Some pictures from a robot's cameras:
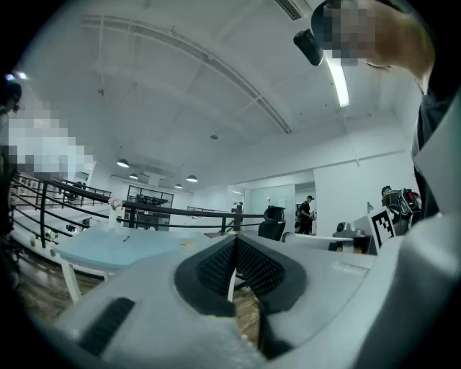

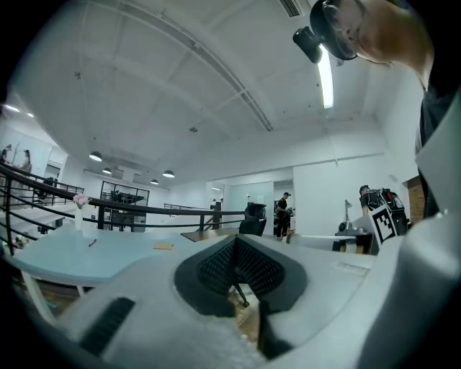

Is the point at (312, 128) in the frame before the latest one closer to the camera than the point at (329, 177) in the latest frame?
No
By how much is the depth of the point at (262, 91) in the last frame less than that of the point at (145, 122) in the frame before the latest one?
93 cm
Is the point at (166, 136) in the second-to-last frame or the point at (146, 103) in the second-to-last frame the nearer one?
The point at (146, 103) in the second-to-last frame
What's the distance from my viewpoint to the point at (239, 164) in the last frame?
371 cm
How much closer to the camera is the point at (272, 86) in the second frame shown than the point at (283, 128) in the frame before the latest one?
108 cm
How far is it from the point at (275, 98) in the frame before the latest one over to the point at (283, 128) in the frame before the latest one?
108 cm
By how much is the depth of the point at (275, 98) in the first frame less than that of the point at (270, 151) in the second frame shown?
109 cm
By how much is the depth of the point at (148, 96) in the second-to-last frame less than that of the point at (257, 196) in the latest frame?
317 cm
